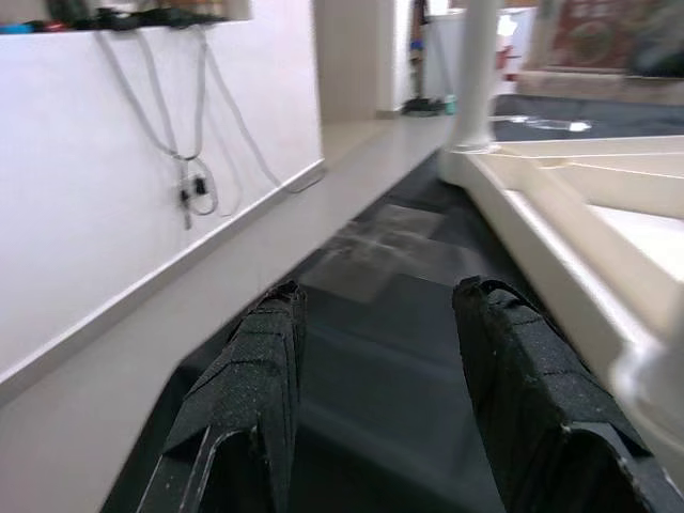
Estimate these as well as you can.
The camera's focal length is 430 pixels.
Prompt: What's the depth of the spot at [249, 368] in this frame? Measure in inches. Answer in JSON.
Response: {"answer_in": 2.7}

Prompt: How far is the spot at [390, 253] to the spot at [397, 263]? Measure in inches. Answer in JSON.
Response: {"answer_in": 0.6}

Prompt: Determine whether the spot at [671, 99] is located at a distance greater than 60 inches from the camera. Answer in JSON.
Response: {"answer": false}

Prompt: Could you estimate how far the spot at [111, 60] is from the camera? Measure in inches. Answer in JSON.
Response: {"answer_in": 46.6}

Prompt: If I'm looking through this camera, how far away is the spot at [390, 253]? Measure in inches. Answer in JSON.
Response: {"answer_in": 13.0}

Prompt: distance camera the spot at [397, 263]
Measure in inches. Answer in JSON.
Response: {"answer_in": 12.5}

